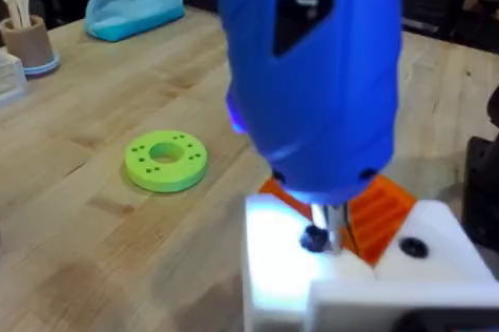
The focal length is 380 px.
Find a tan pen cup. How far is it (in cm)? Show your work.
Position in the image: (26, 41)
Endpoints: (6, 47), (47, 35)
Size in the image = √((47 - 6)² + (47 - 35)²) = 43 px
Actual size ≈ 5.6 cm
Depth = focal length · actual size / size in the image = 380 · 5.6 / 43 = 49.5 cm
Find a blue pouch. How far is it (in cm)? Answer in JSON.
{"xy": [136, 3], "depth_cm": 69.1}
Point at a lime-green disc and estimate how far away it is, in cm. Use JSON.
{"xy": [165, 159], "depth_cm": 43.2}
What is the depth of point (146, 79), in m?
0.58
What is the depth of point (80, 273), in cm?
31.4
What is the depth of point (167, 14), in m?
0.74
